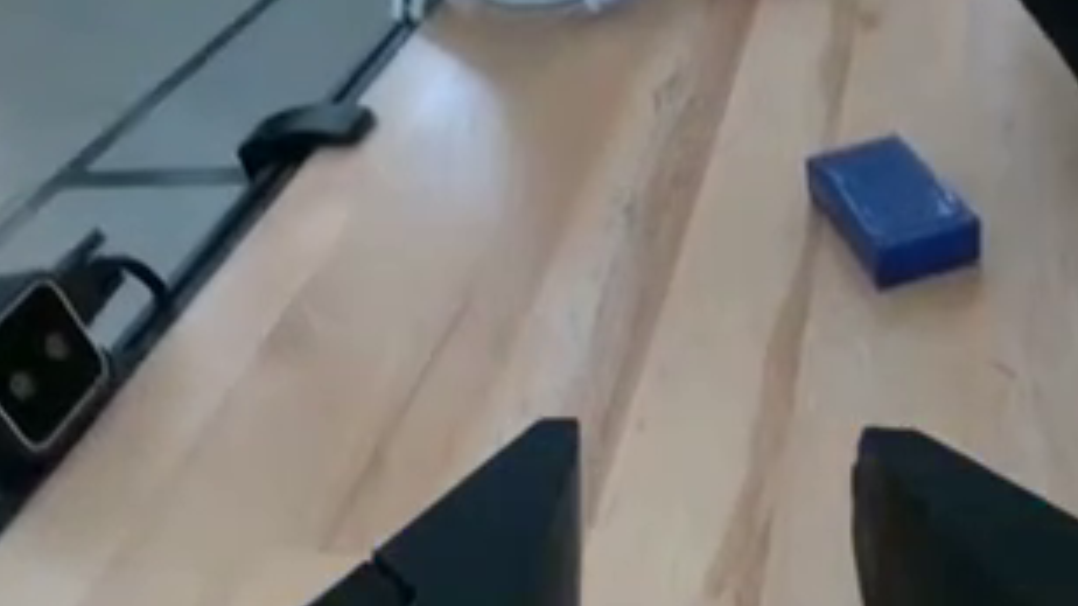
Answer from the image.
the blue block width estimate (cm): 3.7
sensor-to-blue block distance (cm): 35.7
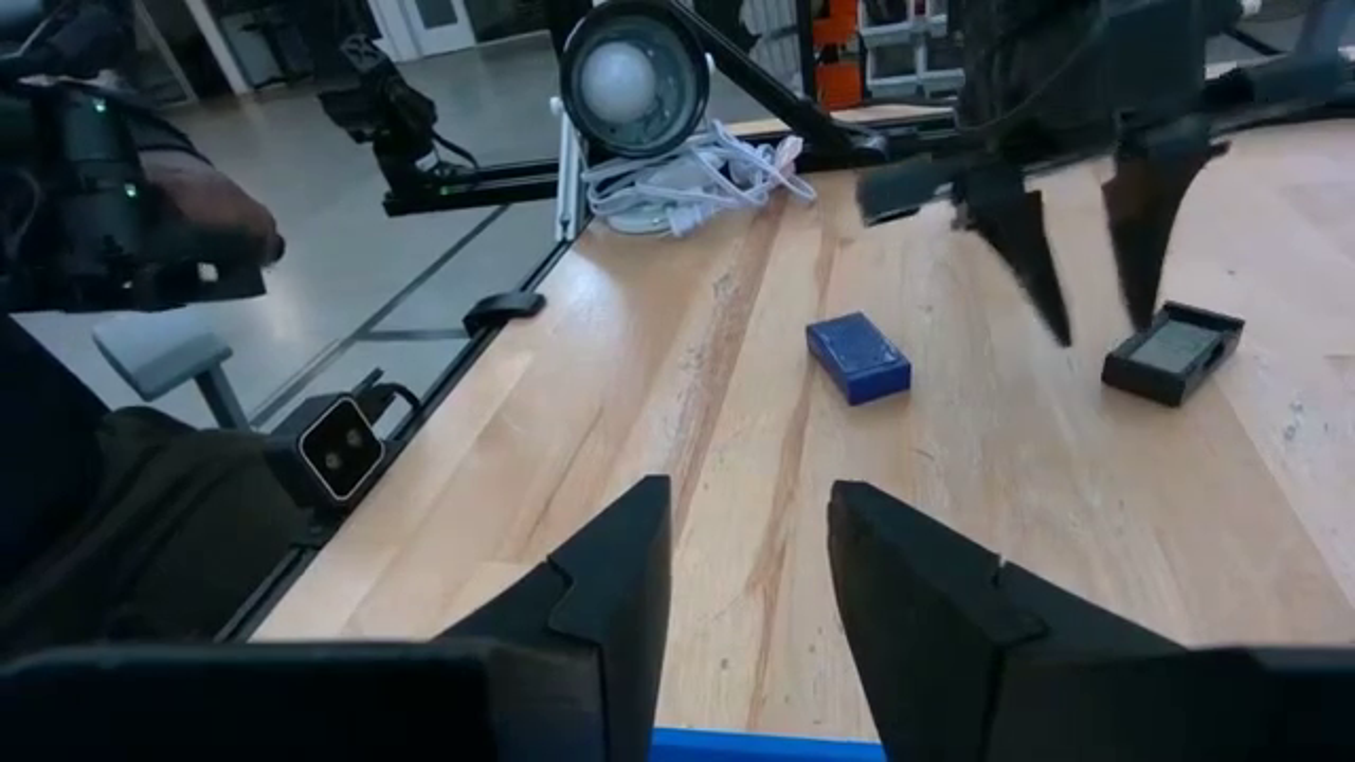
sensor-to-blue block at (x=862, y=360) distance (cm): 35.6
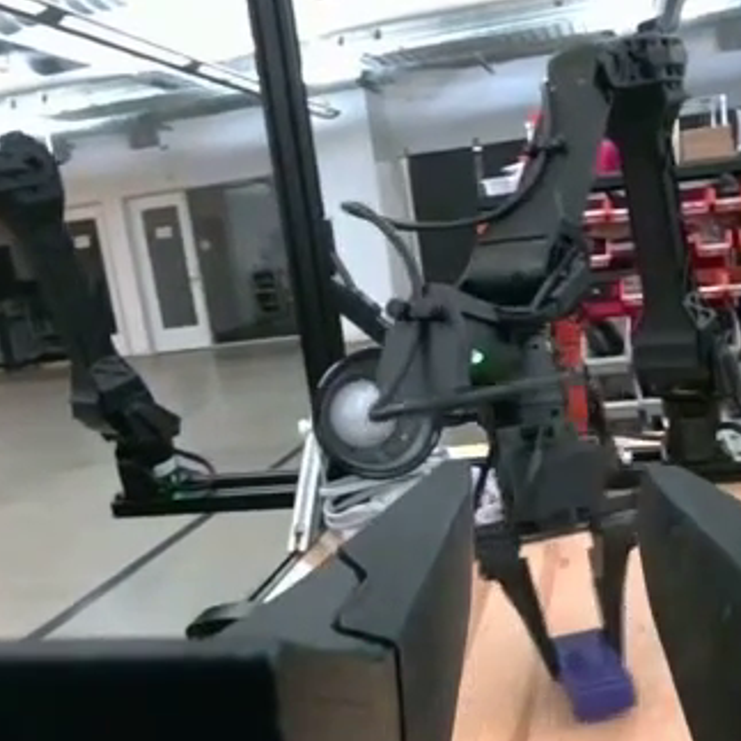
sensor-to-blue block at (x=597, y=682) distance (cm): 40.5
